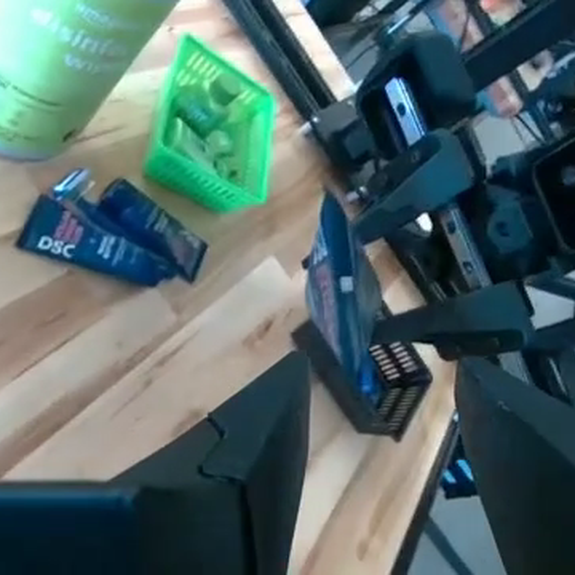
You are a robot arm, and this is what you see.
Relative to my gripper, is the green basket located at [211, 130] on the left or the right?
My answer: left.
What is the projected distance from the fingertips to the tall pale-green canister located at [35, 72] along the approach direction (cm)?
24.6 centimeters forward.
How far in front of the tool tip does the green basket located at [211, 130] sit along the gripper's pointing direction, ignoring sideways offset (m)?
0.398 meters more.
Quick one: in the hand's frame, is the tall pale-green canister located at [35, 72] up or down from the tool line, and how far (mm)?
Move the gripper 75 millimeters up.
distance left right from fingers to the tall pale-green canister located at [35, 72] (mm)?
Around 194 millimeters left.
